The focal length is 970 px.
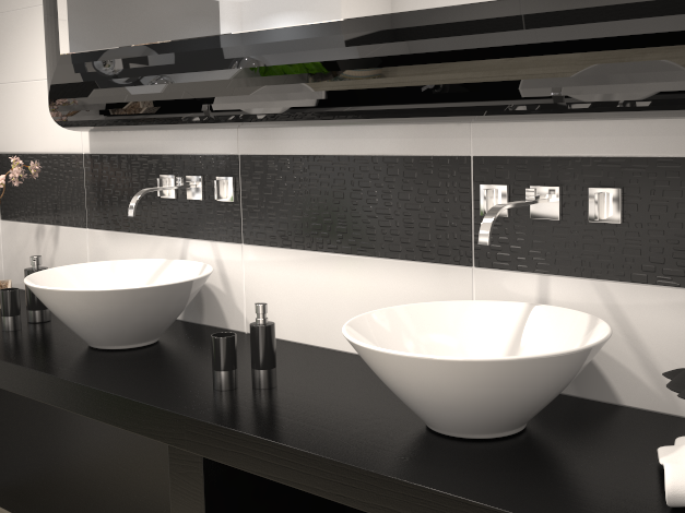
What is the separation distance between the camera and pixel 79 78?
305 centimetres

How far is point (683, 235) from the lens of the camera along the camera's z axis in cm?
206

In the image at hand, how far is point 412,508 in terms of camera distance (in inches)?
70.1

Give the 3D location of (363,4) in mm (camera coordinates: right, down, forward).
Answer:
(48, -583, 2219)

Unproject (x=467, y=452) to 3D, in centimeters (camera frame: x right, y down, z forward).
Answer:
(24, 38, 193)

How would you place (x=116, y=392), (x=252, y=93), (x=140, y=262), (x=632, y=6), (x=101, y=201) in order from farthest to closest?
(x=101, y=201), (x=140, y=262), (x=252, y=93), (x=116, y=392), (x=632, y=6)

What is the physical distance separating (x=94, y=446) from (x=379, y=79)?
71.1 inches

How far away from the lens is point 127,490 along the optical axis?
3.26m

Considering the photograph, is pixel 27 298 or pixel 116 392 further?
pixel 27 298

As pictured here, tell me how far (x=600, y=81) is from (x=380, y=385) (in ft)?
3.04

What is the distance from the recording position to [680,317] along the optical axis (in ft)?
6.84

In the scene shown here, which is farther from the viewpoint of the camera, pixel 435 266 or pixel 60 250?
pixel 60 250

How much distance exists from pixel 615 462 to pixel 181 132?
5.98 ft

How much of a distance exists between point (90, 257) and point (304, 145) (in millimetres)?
1200

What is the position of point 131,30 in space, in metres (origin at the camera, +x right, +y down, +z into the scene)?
(-0.62, -0.67, 2.82)

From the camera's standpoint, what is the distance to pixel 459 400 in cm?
188

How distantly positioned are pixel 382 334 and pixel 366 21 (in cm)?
72

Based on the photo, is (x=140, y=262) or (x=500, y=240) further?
(x=140, y=262)

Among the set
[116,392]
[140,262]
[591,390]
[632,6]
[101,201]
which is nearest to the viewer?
[632,6]

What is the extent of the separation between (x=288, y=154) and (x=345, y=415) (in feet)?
3.04

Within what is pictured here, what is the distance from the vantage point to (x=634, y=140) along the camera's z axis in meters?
2.10

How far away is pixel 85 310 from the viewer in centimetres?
270

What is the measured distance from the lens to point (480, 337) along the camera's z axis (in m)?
2.27
